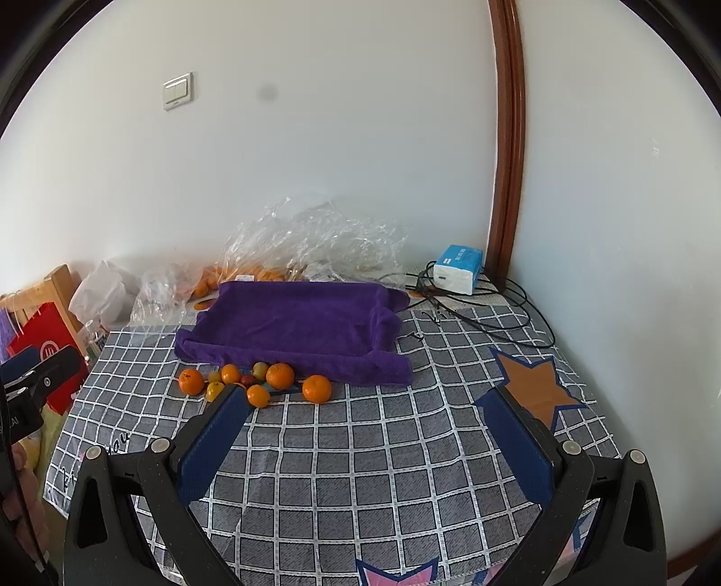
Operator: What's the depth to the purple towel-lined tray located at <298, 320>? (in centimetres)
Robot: 49.9 cm
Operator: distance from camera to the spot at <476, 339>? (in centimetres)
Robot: 45.1 cm
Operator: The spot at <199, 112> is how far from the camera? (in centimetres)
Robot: 44.8 cm
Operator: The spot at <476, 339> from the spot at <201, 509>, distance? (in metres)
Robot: 0.480 m
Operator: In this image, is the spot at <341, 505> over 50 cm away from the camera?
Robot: nope
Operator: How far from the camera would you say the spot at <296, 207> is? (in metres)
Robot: 0.612 m
